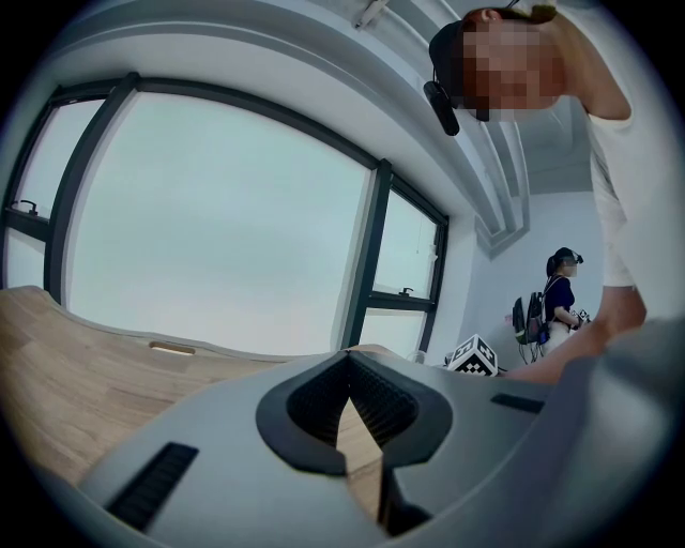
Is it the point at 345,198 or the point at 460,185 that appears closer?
the point at 345,198

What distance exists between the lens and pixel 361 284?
0.88m

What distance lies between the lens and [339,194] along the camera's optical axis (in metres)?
0.89

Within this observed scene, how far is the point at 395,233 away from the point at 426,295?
27.11 inches

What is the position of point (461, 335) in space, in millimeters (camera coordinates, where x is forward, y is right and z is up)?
(1194, 1038, -570)

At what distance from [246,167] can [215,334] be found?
0.79 meters

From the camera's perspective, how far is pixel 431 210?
124.9cm

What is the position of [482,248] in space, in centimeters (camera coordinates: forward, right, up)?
(150.0, 155.8, 25.5)

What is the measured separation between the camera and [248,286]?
67.2cm

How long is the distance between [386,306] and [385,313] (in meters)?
0.11

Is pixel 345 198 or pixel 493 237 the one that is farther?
pixel 493 237

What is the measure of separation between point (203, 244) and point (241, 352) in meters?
0.51

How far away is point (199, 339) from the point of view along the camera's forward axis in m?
0.55

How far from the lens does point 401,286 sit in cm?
119.9

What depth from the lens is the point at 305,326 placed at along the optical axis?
83.2cm

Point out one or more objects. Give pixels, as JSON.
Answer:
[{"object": "person", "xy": [560, 305]}]

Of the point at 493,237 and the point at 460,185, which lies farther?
the point at 493,237

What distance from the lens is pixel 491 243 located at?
173.5 centimetres
